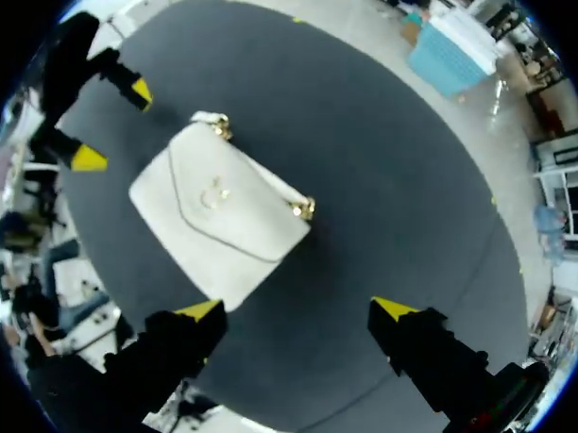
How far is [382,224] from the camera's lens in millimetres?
253

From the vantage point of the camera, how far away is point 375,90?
26.6cm

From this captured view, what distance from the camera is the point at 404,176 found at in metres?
0.26

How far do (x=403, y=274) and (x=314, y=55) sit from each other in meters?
0.39

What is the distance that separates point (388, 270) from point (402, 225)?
0.07 meters

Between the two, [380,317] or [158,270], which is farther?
[158,270]

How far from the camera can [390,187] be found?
25.6 cm

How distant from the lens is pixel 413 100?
0.869 ft

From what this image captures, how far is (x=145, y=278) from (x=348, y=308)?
316 mm

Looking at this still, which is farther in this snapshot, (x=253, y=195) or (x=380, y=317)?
(x=253, y=195)

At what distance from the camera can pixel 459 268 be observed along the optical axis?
247 mm

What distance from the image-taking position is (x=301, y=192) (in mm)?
256

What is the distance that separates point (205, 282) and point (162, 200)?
0.11 metres

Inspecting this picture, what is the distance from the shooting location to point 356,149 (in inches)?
10.21

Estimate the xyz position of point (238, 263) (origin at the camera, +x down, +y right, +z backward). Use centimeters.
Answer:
(4.8, -5.2, -19.8)

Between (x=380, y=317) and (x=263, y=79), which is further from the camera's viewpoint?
(x=263, y=79)

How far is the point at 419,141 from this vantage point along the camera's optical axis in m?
0.26

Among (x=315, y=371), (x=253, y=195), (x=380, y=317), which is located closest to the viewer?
(x=380, y=317)

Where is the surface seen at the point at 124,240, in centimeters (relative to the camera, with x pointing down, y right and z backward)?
(3.5, -28.2, -25.6)

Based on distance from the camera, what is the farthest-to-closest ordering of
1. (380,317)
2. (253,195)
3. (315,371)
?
1. (315,371)
2. (253,195)
3. (380,317)

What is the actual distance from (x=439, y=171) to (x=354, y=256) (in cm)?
20.7

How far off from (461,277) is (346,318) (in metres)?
0.23

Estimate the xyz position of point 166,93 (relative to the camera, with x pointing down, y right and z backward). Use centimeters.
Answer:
(-23.0, -22.7, -26.9)
